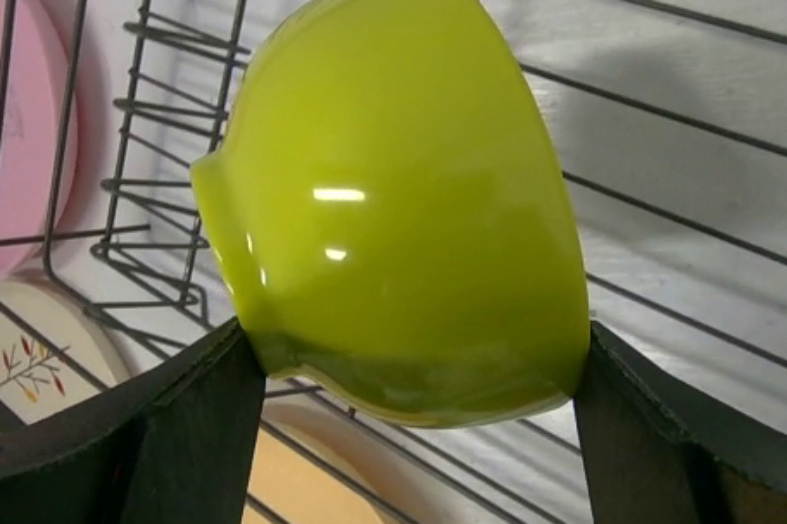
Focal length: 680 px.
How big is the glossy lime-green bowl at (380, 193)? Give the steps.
Real size ≈ 8.8 cm
Edge pixels: (308, 6), (468, 423)
Apparent size = √((468 − 308)² + (423 − 6)²) = 447 px
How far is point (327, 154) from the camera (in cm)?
11.4
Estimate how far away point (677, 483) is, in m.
0.082
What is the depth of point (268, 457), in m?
0.341
